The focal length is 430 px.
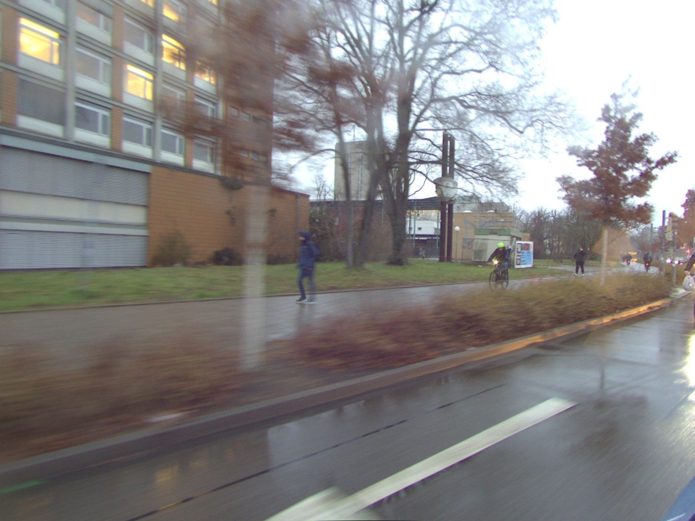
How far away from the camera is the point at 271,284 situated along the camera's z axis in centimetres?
1293

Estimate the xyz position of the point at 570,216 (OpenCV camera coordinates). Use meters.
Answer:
(23.78, -4.50, 44.88)

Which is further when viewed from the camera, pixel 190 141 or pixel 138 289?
pixel 138 289

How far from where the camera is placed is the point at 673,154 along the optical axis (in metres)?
12.0

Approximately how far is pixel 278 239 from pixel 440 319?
729 inches

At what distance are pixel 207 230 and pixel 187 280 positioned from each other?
39.6 feet

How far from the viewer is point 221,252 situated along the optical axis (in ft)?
79.1

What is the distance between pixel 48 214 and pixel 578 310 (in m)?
18.8

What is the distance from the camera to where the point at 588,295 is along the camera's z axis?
998cm

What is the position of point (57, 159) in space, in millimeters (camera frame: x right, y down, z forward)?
(-11394, -3833, 17507)

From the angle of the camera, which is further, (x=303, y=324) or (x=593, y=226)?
(x=593, y=226)

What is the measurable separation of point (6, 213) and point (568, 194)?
19431mm

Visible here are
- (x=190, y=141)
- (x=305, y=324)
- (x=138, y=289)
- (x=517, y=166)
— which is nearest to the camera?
(x=190, y=141)

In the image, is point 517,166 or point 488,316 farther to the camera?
point 517,166

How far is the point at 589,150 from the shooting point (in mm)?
12968

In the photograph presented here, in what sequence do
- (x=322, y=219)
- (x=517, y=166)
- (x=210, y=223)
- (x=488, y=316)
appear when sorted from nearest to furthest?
(x=488, y=316)
(x=517, y=166)
(x=210, y=223)
(x=322, y=219)

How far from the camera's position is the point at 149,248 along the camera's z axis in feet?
68.6

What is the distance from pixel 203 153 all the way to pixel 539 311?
6.54 metres

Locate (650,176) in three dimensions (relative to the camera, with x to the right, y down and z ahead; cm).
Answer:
(915, -242, 1255)

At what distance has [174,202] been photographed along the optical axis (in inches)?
866

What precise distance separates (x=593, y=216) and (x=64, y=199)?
1955 centimetres

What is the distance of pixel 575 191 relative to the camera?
41.2 feet

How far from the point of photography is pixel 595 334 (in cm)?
962
